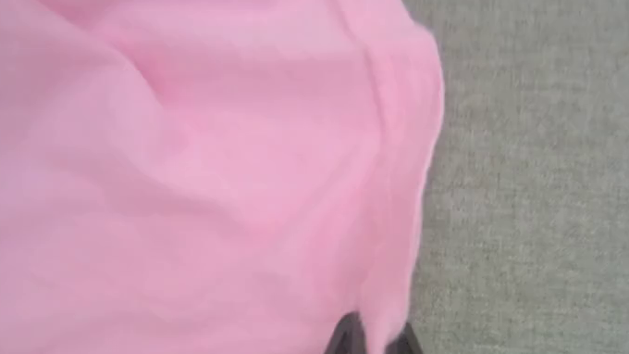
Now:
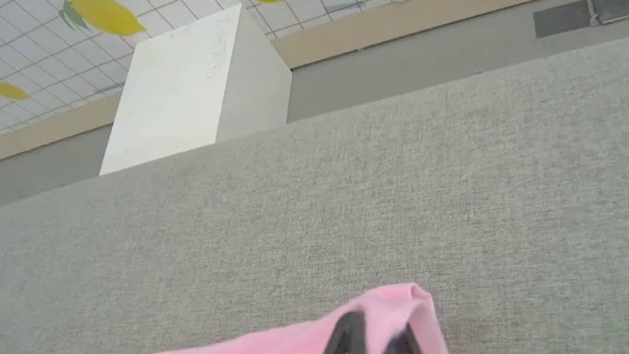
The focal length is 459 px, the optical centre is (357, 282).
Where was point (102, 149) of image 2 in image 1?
out of view
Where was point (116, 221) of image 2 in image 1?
out of view
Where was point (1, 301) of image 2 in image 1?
out of view
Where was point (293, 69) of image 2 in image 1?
out of view
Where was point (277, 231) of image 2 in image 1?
out of view
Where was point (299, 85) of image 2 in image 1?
out of view
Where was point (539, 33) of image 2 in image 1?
out of view
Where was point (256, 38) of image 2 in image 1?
out of view
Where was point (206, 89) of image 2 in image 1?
out of view
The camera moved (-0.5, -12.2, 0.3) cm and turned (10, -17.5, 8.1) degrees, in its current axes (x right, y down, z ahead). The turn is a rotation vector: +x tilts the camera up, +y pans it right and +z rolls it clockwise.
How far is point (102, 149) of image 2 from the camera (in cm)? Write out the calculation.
Same point in image 1: out of view, so can't triangulate
Estimated depth: about 94.7 cm
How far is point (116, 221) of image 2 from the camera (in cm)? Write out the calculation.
Same point in image 1: out of view, so can't triangulate
Estimated depth: about 26.9 cm
